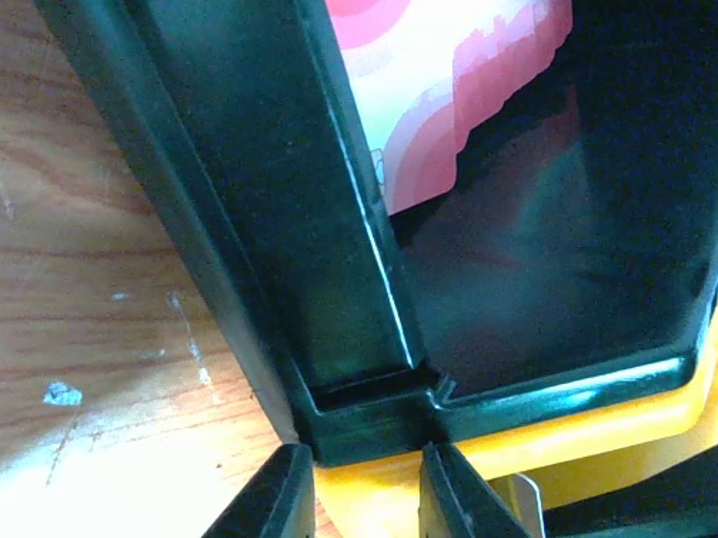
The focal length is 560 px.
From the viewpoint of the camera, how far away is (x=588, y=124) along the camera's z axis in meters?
0.141

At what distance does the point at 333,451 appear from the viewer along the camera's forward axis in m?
0.091

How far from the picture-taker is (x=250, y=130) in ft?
0.216

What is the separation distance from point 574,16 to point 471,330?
14.0 cm

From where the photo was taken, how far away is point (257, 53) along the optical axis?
0.202ft

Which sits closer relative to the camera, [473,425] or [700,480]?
[473,425]

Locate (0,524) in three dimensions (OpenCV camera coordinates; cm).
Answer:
(-5.5, 4.0, 8.5)

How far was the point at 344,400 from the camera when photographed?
0.086 m

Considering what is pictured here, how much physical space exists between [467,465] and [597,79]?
12.7 centimetres

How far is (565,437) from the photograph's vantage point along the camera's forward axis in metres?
0.091

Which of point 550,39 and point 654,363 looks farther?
point 550,39

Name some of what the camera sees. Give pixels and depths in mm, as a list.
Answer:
- tray (590, 430): 91 mm

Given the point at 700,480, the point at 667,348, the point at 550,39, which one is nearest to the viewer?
the point at 667,348

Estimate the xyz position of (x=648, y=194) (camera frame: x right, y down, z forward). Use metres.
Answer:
(0.059, -0.015, 0.114)

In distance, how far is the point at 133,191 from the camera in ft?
0.306

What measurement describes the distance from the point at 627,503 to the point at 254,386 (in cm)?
9.1

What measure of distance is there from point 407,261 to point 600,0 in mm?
126

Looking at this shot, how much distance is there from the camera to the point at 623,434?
0.299 feet
